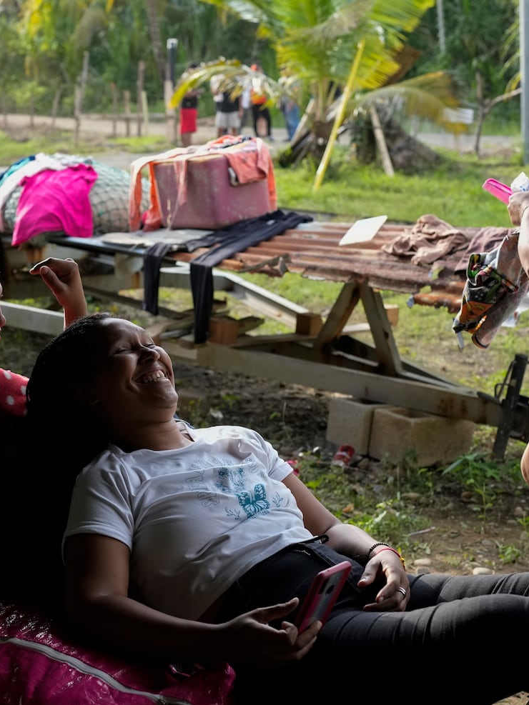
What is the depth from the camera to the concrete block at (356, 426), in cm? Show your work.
Edge pixels: (378, 404), (358, 455)
True size across the view ≈ 27.7 cm
Size in pixels = √((378 − 358)² + (455 − 404)²) = 55 px
Focal length ≈ 1080 px
Depth = focal length × true size ÷ size in pixels = 1080 × 27.7 ÷ 55 = 543.9 cm
